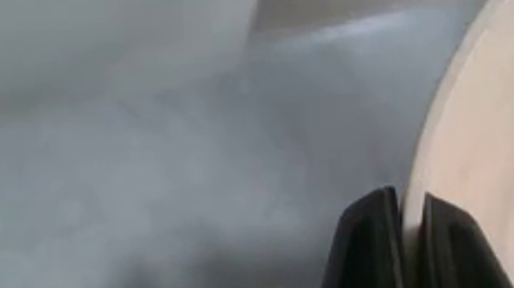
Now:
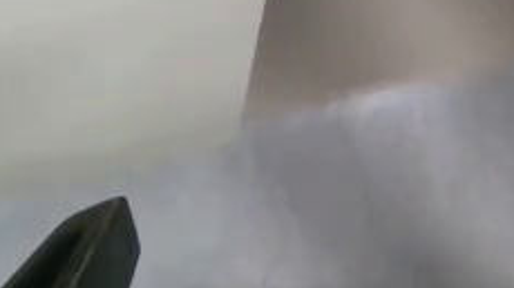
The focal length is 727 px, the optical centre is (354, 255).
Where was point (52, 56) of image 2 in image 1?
out of view
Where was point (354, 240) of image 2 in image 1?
[353, 173]
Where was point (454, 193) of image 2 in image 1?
hidden
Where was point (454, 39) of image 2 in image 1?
out of view
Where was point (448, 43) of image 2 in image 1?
out of view
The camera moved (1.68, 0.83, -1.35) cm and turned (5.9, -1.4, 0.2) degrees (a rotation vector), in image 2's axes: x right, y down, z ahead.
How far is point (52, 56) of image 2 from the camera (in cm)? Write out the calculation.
Match in image 1: out of view, so can't triangulate
Depth ≈ 33.7 cm
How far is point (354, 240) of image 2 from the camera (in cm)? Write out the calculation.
Match in image 1: (353, 173)
Lens distortion: small
Without the rotation = (353, 173) rotated by (-5.9, 1.4, -0.2) degrees = (371, 248)
Parallax in x = 371 - 354 = 17 px
Pixels from centre = 371 - 354 = 17 px
Depth = (focal length × move right - pixels from centre × move ahead) / parallax = (727 × 1.68 - 17 × (-1.35)) / 17 = (1221.36 - (-22.95)) / 17 = 1244.31 / 17 = 73.2 cm
